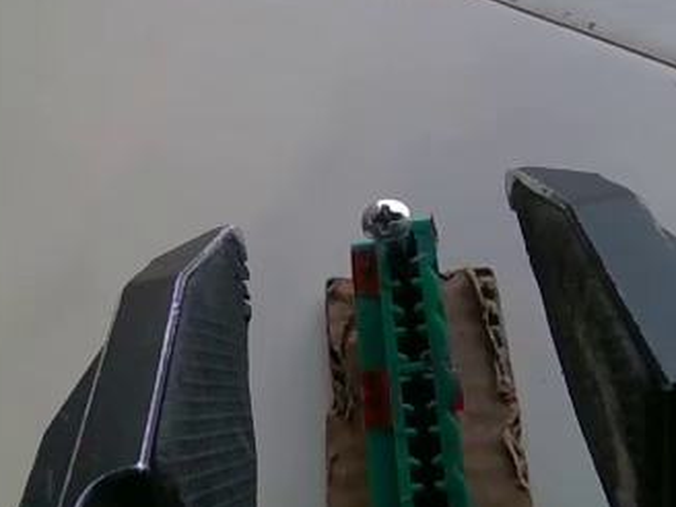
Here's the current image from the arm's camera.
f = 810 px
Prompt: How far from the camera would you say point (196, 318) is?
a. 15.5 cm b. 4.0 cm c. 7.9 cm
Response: c. 7.9 cm

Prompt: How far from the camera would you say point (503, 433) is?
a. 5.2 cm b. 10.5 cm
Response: b. 10.5 cm

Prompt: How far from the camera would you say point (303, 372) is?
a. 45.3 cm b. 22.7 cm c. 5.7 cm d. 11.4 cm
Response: d. 11.4 cm

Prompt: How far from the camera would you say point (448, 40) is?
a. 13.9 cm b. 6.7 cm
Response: a. 13.9 cm

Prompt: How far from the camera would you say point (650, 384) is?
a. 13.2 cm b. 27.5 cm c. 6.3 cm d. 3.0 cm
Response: c. 6.3 cm

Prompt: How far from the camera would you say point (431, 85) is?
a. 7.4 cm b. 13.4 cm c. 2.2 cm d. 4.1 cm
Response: b. 13.4 cm

